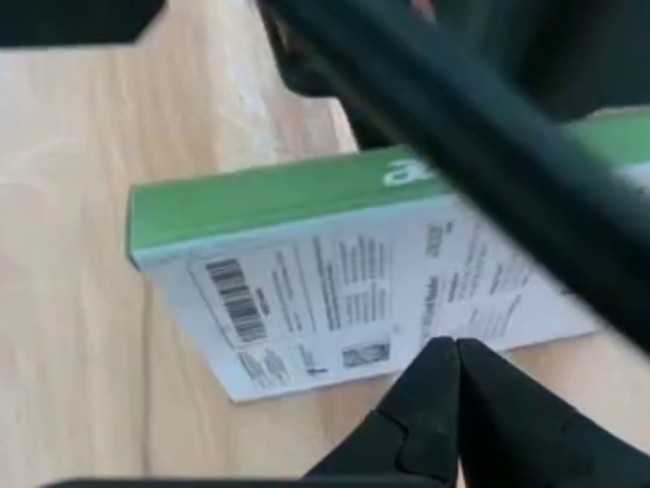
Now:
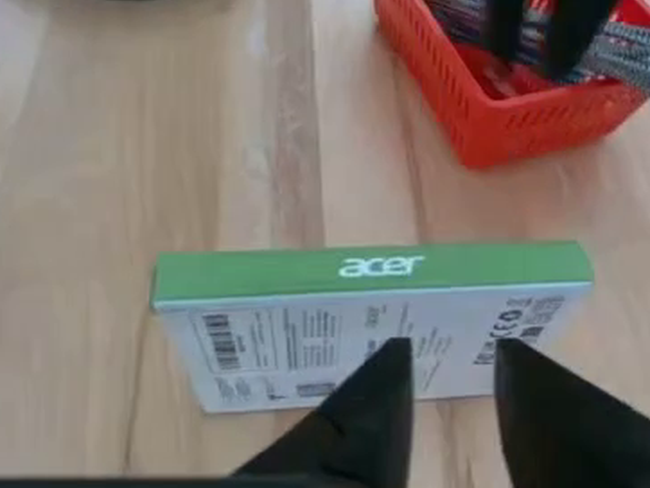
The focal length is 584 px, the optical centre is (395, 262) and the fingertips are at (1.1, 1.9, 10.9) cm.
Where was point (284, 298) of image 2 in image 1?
[313, 223]
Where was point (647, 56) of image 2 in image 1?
out of view
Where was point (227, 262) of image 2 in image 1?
[225, 187]
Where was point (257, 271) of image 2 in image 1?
[269, 193]
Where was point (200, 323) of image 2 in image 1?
[204, 277]
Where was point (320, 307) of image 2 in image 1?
[363, 233]
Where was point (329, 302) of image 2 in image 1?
[374, 223]
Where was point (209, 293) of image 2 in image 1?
[208, 229]
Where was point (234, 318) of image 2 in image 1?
[248, 264]
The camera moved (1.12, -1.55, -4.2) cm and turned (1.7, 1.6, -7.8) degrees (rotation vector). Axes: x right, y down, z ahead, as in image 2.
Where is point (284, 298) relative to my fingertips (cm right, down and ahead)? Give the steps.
In image 1: (313, 223)
Lens distortion: small
With the camera's turn undone = (313, 223) rotated by (-1.7, -1.6, 7.8) degrees = (301, 228)
Parallax in y = 228 - 298 = -70 px
Pixels from centre = 228 - 262 = -34 px
Depth = (focal length · move down - pixels from centre · move ahead) / parallax = (584 · (-1.55) - (-34) · (-4.2)) / (-70) = (-905.2 - 142.8) / (-70) = -1048 / (-70) = 15.0 cm
Right of the camera = (x - centre x) · depth / focal length = (284 - 395) · 15.0 / 584 = -2.9 cm
Down from the camera = (y - centre y) · depth / focal length = (298 - 262) · 15.0 / 584 = 0.9 cm
From the fingertips = (right, down, depth) - fingertips = (-2.9, 0.9, 15.0) - (1.1, 1.9, 10.9) = (-4.0, -1.0, 4.1) cm
Is that point where the fingertips would close? no
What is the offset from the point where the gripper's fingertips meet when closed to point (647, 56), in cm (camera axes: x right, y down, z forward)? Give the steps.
In image 1: out of view, so can't triangulate
Depth ≈ 22.7 cm
Right of the camera = (x - centre x) · depth / focal length = (647 - 395) · 22.7 / 584 = 9.8 cm
Down from the camera = (y - centre y) · depth / focal length = (56 - 262) · 22.7 / 584 = -8.0 cm
From the fingertips = (right, down, depth) - fingertips = (9.8, -8.0, 22.7) - (1.1, 1.9, 10.9) = (8.7, -9.9, 11.8) cm
Is that point where the fingertips would close? no
